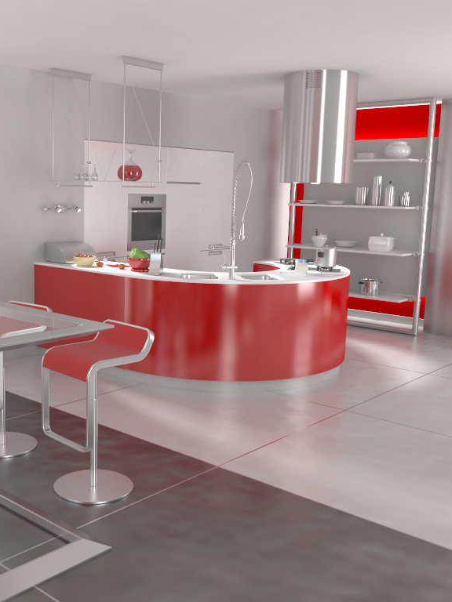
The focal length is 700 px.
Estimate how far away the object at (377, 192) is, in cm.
784.9
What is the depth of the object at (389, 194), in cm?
770.0
